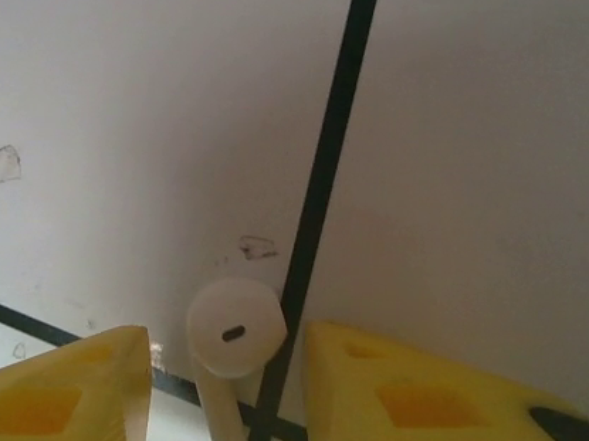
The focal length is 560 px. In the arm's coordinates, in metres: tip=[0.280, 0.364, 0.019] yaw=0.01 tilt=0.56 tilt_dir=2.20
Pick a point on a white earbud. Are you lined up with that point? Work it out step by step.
White earbud: pixel (236, 332)
Where the gripper would land: (226, 353)
Gap right in the image: about 0.002 m
Gap up in the image: about 0.003 m
Image right, in the arm's axes = (cos(yaw), sin(yaw)) = (cos(0.01), sin(0.01)) = (1.000, 0.010)
Image up, in the arm's axes = (-sin(yaw), cos(yaw)) = (-0.010, 1.000)
Move = gap right * image right + gap up * image up = 0.002 * (1.000, 0.010) + 0.003 * (-0.010, 1.000) = (0.002, 0.003) m
Target = tip + move = (0.280, 0.364) + (0.002, 0.003) = (0.282, 0.367) m
Distance to move = sqrt(0.002^2 + 0.003^2) = 0.004 m
Lined up (within 0.02 m)? 0.004 < 0.02, so yes
